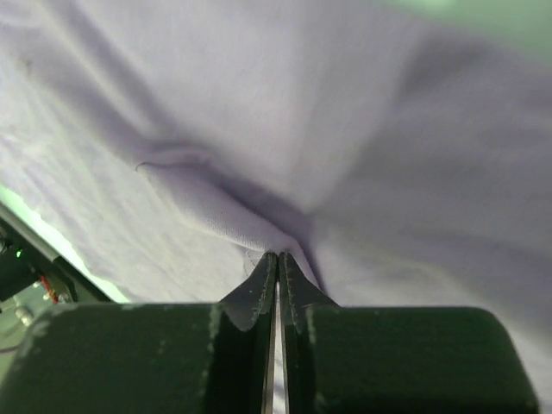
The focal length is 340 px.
In this image, the depth of the spot at pixel (109, 245) is roughly 0.309 metres.
Given the spot at pixel (147, 166) and the spot at pixel (398, 156), the farther one from the lens is the spot at pixel (147, 166).
Measured in 3D, the distance from the spot at pixel (451, 90) to the spot at pixel (398, 156) is 0.027 metres.
Compared with the spot at pixel (451, 90), the spot at pixel (46, 141) is farther from the lens by 0.170 metres.
